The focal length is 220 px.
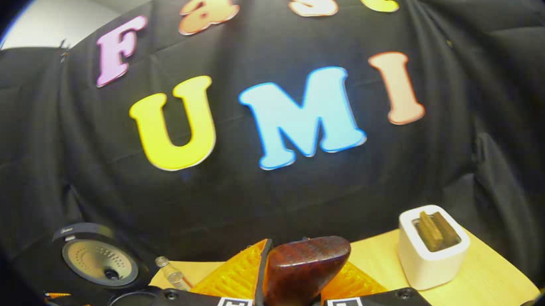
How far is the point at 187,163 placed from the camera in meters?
0.657

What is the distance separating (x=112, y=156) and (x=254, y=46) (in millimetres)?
714

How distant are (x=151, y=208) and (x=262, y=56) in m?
0.740

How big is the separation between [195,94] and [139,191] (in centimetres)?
46.8

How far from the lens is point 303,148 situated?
2.105ft

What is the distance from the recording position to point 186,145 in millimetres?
655

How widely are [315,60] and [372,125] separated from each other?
30.8cm

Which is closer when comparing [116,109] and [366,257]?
[366,257]

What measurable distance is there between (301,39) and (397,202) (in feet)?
2.426

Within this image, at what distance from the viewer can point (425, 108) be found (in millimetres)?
640

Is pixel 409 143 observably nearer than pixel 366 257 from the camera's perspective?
No

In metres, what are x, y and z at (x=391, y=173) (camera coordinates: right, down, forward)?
(0.411, 0.081, 0.651)

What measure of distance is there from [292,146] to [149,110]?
0.516 meters

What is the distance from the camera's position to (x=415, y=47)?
617 mm

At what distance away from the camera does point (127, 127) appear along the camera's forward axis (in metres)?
0.670

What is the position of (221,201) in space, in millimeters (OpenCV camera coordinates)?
(-171, 183, 670)

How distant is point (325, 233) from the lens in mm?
665

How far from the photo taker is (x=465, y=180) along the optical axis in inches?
23.25

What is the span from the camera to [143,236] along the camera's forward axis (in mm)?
704

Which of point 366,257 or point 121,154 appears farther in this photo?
point 121,154

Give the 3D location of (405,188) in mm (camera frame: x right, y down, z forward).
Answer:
(484, 150, 659)
